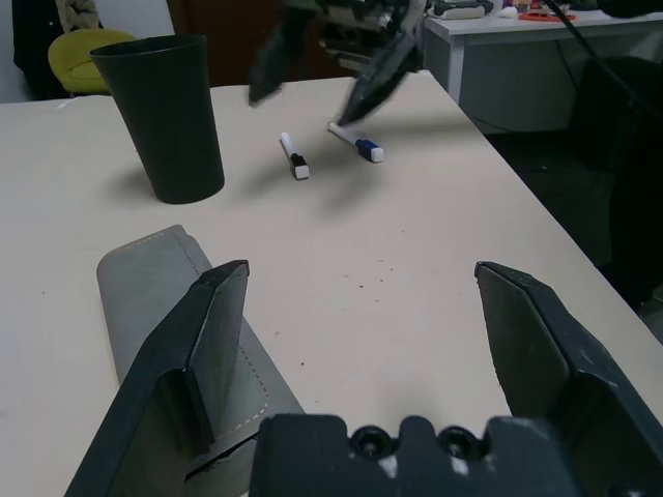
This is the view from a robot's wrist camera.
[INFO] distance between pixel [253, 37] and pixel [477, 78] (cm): 107
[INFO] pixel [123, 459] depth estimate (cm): 6
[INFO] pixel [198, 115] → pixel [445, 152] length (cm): 22
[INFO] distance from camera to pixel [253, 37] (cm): 179
